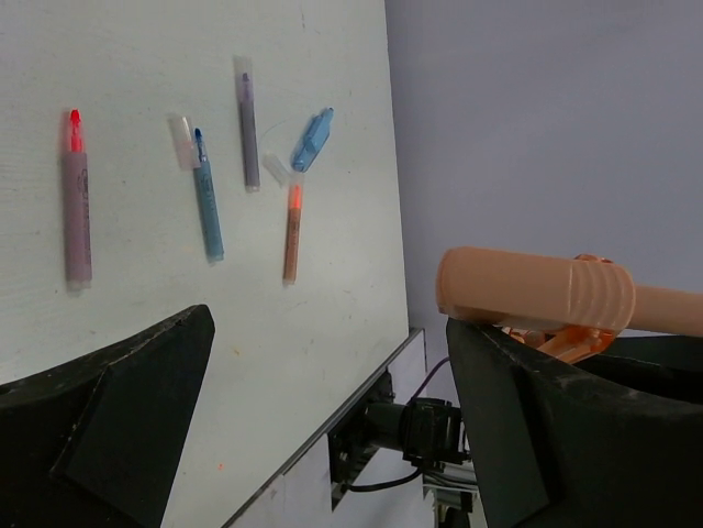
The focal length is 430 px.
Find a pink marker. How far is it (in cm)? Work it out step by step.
Pixel: (77, 228)
Opposite edges: (73, 110), (79, 288)
Size in the image = sqrt((79 - 73)^2 + (288 - 110)^2) = 178 px
Actual size ≈ 10.5 cm
Depth = focal length * actual size / size in the image = 430 * 10.5 / 178 = 25.4 cm
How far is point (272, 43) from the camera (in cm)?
43.3
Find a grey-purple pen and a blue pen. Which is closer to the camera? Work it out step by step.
Grey-purple pen: at (243, 65), depth ≈ 39.2 cm
Blue pen: at (203, 176), depth ≈ 34.2 cm
Comparison: 34.2 < 39.2
Closer: blue pen
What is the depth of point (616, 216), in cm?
67.5
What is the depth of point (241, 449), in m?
0.391
